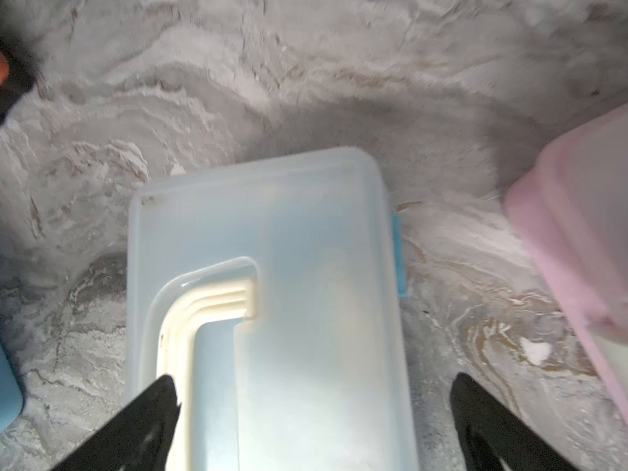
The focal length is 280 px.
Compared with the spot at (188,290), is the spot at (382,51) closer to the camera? no
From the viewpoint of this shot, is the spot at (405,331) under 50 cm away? yes
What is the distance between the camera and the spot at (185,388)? approx. 13.9 cm
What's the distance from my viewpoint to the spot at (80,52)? approx. 36.1 cm
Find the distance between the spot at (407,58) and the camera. approx. 27.2 cm
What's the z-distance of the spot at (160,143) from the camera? approx. 32.0 cm
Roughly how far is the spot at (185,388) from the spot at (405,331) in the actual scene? approx. 17.3 cm
